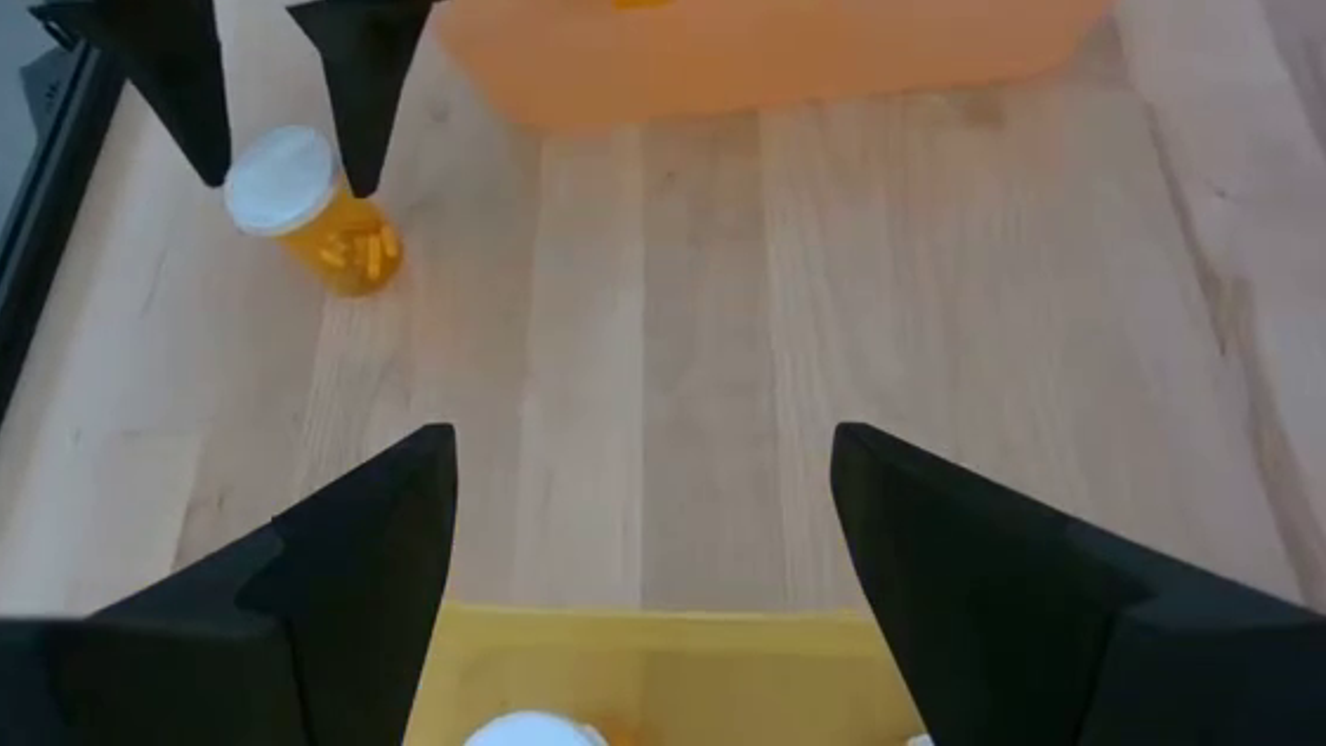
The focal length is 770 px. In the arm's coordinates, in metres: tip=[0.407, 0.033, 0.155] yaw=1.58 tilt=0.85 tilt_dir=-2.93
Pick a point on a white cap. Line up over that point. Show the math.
White cap: at (277, 192)
Going straight down, the gripper lands at: (725, 608)
Gap right in the image ≈ -0.143 m
Gap up in the image ≈ 0.138 m
Image right, in the arm's axes = (cos(yaw), sin(yaw)) = (cos(1.58), sin(1.58)) = (-0.009, 1.000)
Image up, in the arm's axes = (-sin(yaw), cos(yaw)) = (-1.000, -0.009)
Move = gap right * image right + gap up * image up = -0.143 * (-0.009, 1.000) + 0.138 * (-1.000, -0.009) = (-0.137, -0.144) m
Goal = tip + move = (0.407, 0.033) + (-0.137, -0.144) = (0.270, -0.111) m
Length of the move = sqrt((-0.137)^2 + (-0.144)^2) = 0.199 m
Lined up already (within 0.02 m)? 0.199 >= 0.02, so no
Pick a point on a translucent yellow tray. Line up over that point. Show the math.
Translucent yellow tray: at (671, 678)
Going straight down, the gripper lands at: (725, 608)
Gap right in the image ≈ -0.019 m
Gap up in the image ≈ -0.021 m
Image right, in the arm's axes = (cos(yaw), sin(yaw)) = (cos(1.58), sin(1.58)) = (-0.009, 1.000)
Image up, in the arm's axes = (-sin(yaw), cos(yaw)) = (-1.000, -0.009)
Move = gap right * image right + gap up * image up = -0.019 * (-0.009, 1.000) + (-0.021) * (-1.000, -0.009) = (0.021, -0.019) m
Goal = tip + move = (0.407, 0.033) + (0.021, -0.019) = (0.428, 0.014) m
Length of the move = sqrt(0.021^2 + (-0.019)^2) = 0.028 m
Lined up already (within 0.02 m)? 0.028 >= 0.02, so no
